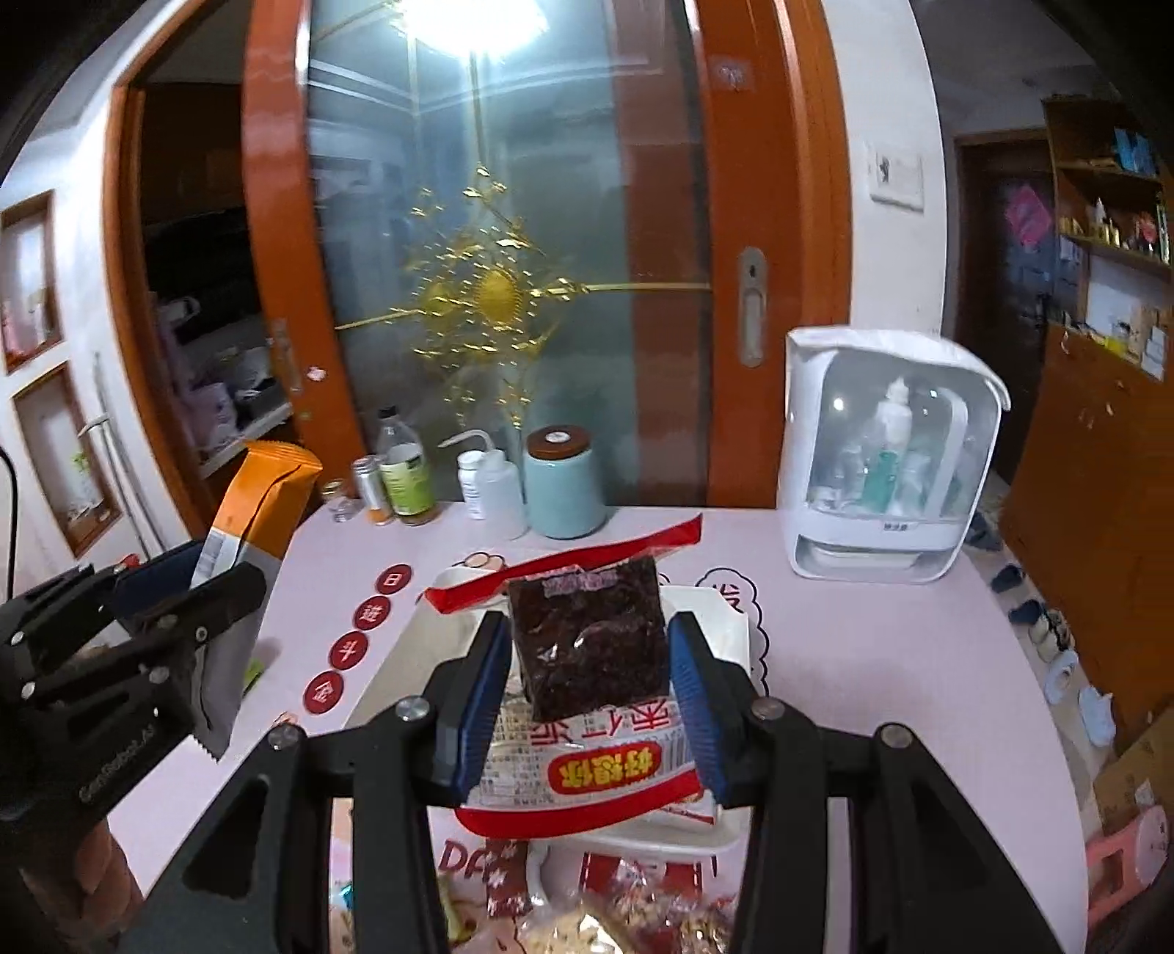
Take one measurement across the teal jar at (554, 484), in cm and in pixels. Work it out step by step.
Actual span ≈ 10.3 cm
Opposite edges: (524, 491), (598, 474)
Span in pixels = √((598 − 524)² + (491 − 474)²) = 76 px
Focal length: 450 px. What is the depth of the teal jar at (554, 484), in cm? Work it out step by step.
Distance from the camera = focal length × actual span ÷ span in pixels = 450 × 10.3 ÷ 76 = 61.0 cm
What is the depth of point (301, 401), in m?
0.731
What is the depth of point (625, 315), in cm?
57.7
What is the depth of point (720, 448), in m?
0.643
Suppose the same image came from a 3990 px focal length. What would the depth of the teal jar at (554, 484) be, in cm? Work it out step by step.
Distance from the camera = focal length × actual span ÷ span in pixels = 3990 × 10.3 ÷ 76 = 540.8 cm
